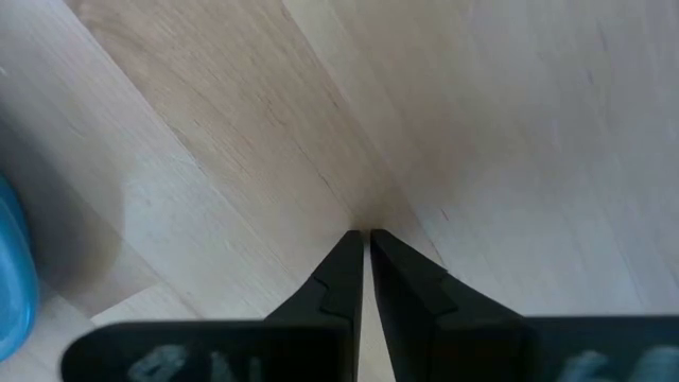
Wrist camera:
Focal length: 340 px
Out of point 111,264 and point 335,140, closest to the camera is point 335,140.
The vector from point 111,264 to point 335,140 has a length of 9.7 cm.
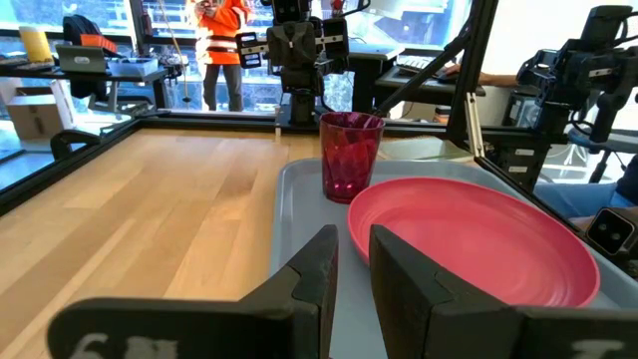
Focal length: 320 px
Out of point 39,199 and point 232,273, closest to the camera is point 232,273.
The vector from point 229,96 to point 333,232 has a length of 329.5 cm.
